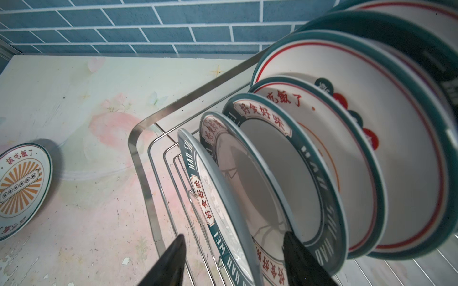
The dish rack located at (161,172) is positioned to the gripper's left.
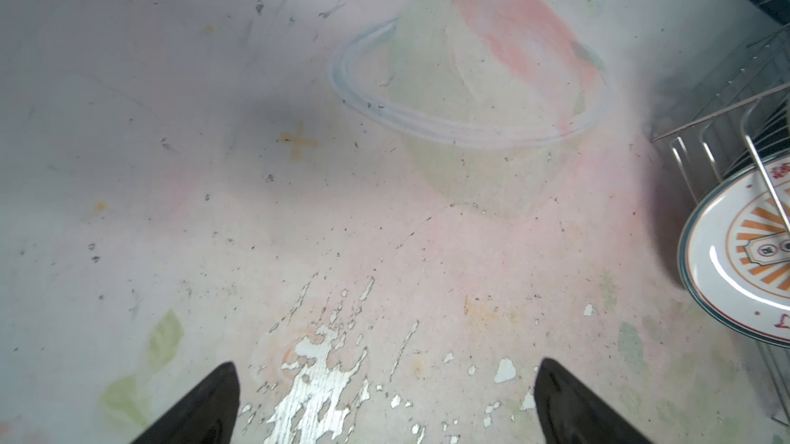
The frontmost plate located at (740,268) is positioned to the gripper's right.
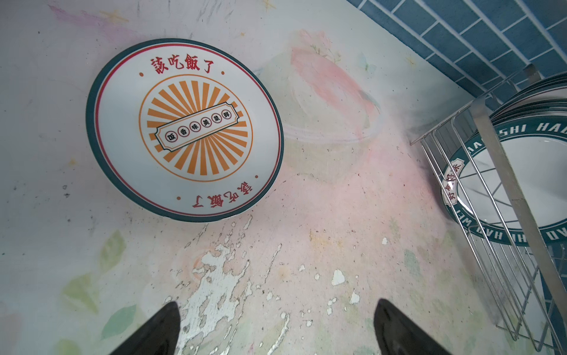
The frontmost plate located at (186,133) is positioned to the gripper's left.
